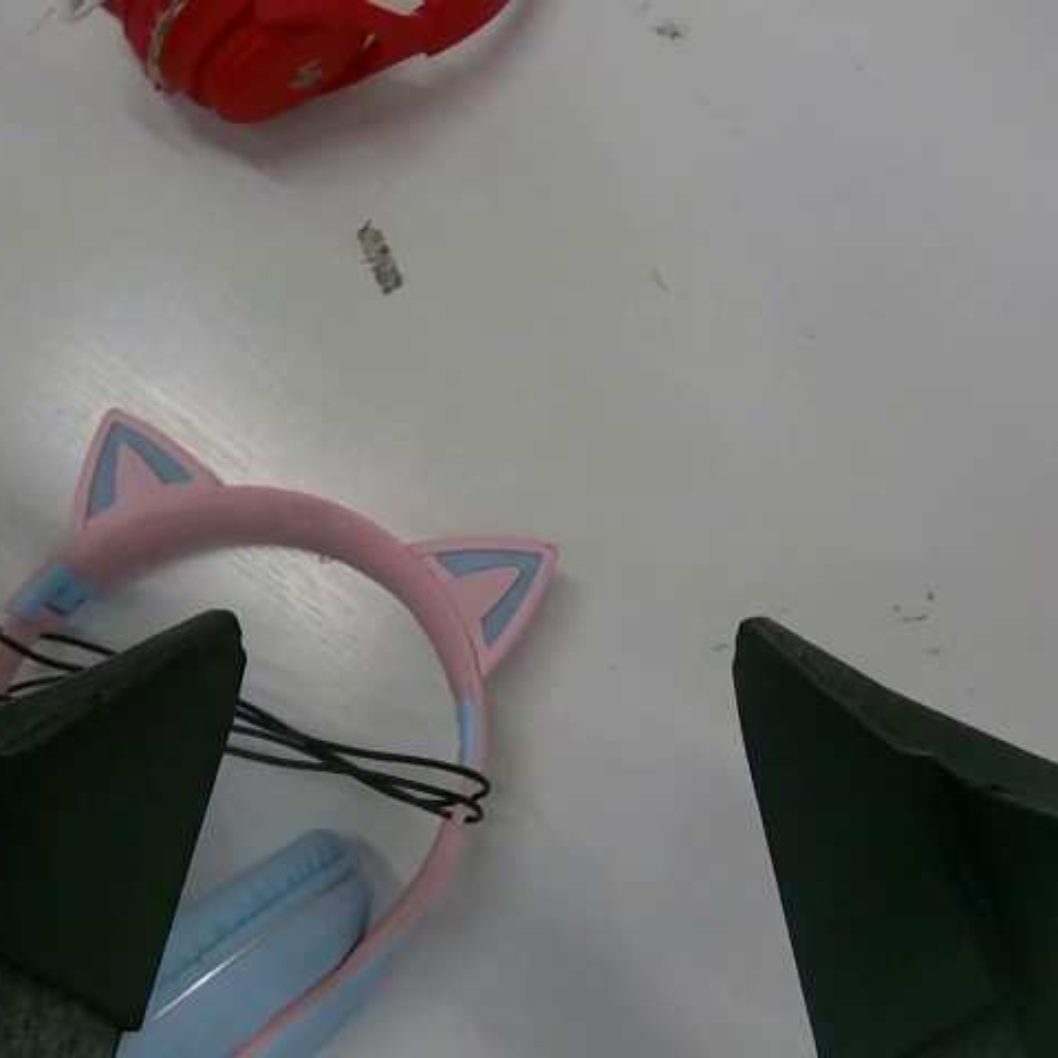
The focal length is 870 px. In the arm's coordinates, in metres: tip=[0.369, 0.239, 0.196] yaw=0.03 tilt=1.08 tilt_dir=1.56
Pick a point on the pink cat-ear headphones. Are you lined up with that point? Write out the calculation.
Pink cat-ear headphones: pixel (274, 957)
Going straight down, the gripper lands at: (469, 668)
Gap right in the image ≈ -0.052 m
Gap up in the image ≈ -0.080 m
Image right, in the arm's axes = (cos(yaw), sin(yaw)) = (cos(0.03), sin(0.03)) = (1.000, 0.030)
Image up, in the arm's axes = (-sin(yaw), cos(yaw)) = (-0.030, 1.000)
Move = gap right * image right + gap up * image up = -0.052 * (1.000, 0.030) + (-0.080) * (-0.030, 1.000) = (-0.050, -0.082) m
Goal = tip + move = (0.369, 0.239) + (-0.050, -0.082) = (0.319, 0.157) m
Length of the move = sqrt((-0.050)^2 + (-0.082)^2) = 0.096 m
Lined up (within 0.02 m)? 0.096 >= 0.02, so no
